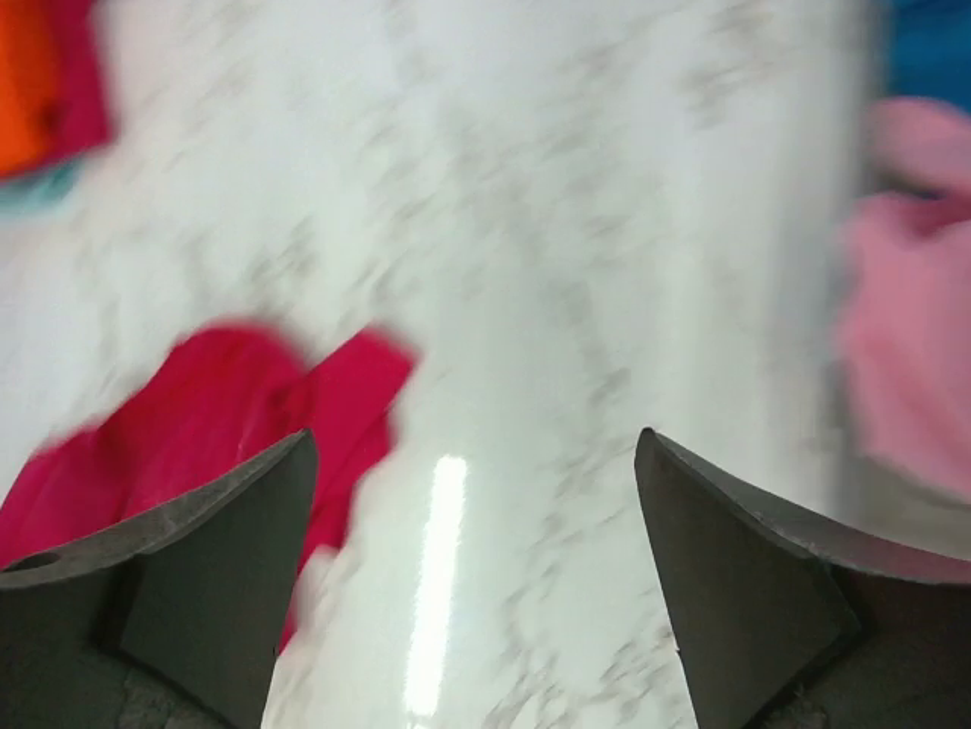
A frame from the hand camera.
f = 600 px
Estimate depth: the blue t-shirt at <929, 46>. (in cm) That's 32.9 cm.
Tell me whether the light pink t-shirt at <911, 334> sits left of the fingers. No.
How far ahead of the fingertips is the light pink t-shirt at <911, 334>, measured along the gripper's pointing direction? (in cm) Roughly 10.1 cm ahead of the tips.
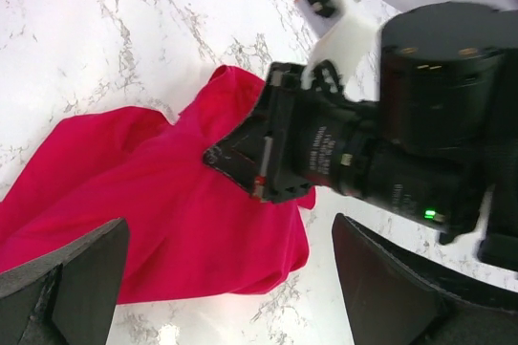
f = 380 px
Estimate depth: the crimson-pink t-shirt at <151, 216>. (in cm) That's 35.5 cm.
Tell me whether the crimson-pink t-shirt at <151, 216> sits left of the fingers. Yes.
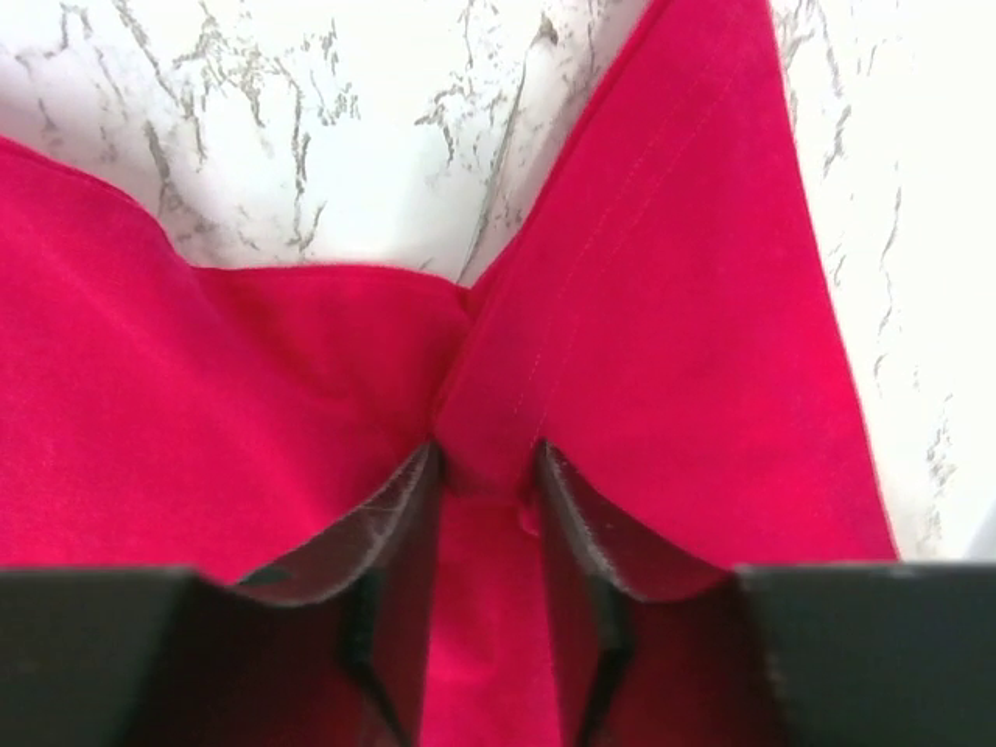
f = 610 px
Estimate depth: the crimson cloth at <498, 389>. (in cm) That's 14.9 cm.
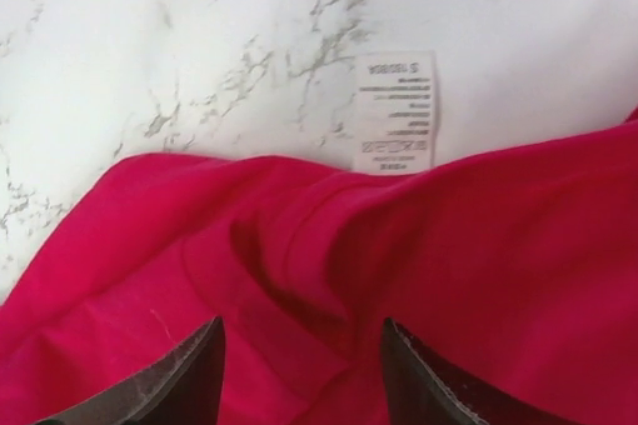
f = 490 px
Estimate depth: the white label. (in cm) That's 15.9 cm.
